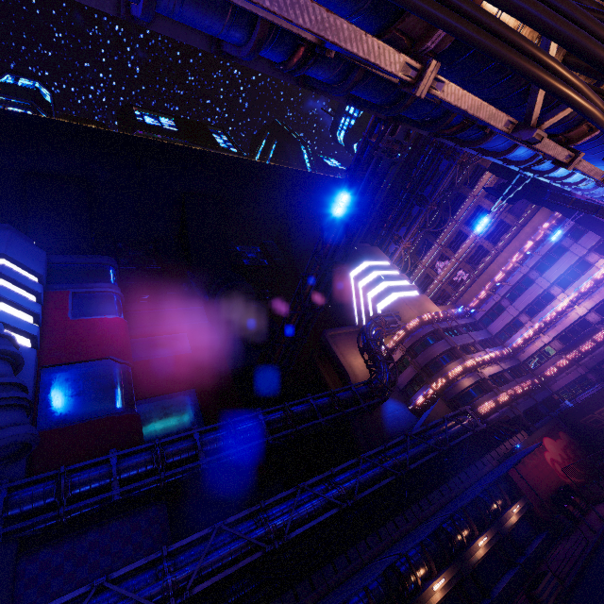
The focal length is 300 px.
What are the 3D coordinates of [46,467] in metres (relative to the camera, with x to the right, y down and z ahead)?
(-16.06, 10.42, 19.00)

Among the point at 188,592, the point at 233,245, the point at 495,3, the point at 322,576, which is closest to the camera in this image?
the point at 495,3

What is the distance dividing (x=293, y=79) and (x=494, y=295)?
1782 inches

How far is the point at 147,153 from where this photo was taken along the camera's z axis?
5906 centimetres

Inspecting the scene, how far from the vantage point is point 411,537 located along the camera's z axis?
1650 cm

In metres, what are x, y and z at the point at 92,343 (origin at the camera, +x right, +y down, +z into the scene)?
(-18.09, 3.62, 26.02)

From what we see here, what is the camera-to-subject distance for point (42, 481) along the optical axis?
17.8 m

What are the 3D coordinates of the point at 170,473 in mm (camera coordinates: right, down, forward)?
(-8365, 10883, 19188)

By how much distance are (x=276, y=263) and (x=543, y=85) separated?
73.6 metres

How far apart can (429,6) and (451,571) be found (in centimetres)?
2643

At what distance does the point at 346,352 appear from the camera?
43.7 metres

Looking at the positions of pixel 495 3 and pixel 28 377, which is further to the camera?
pixel 28 377

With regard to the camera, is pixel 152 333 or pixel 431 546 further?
pixel 152 333

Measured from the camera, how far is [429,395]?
122 ft

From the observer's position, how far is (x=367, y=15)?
322cm

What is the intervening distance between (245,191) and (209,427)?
59.4m

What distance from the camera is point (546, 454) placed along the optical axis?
95.5ft

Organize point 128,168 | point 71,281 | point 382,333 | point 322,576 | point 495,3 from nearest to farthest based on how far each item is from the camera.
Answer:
point 495,3 → point 322,576 → point 71,281 → point 382,333 → point 128,168

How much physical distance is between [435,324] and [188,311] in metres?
34.1

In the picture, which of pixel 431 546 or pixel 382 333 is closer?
pixel 431 546

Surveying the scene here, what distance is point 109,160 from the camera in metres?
54.8

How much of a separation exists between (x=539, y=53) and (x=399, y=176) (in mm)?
56380

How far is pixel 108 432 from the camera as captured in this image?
70.7ft
